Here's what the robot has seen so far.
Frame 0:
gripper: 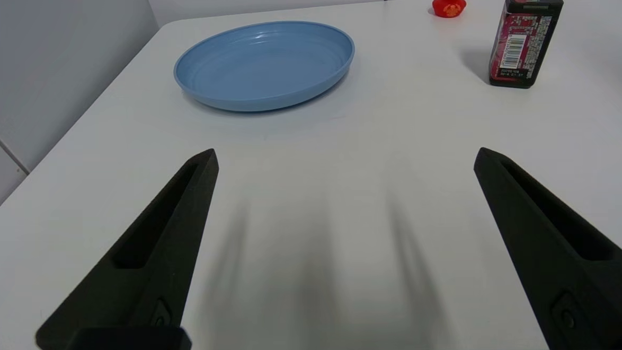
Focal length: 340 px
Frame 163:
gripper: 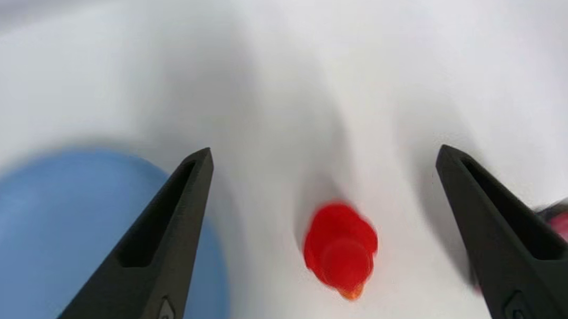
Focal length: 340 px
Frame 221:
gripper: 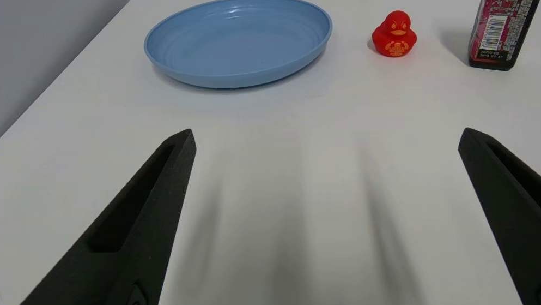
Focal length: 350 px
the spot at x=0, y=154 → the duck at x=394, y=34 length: 37.1 centimetres
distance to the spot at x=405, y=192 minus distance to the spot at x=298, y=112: -8.2 centimetres
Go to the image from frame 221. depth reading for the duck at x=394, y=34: 34.7 centimetres
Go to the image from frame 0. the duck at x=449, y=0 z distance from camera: 47.0 centimetres
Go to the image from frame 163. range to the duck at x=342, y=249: 17.9 centimetres
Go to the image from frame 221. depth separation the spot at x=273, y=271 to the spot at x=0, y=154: 11.6 centimetres
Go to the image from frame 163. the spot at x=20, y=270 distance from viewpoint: 23.3 centimetres
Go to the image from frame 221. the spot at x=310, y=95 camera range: 32.4 centimetres
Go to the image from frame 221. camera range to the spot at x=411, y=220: 20.9 centimetres
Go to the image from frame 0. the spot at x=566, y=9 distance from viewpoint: 46.7 centimetres
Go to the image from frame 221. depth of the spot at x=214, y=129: 30.2 centimetres
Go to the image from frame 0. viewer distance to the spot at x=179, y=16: 60.5 centimetres
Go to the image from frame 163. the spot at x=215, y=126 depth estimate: 25.5 centimetres
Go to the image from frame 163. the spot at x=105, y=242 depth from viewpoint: 23.3 centimetres
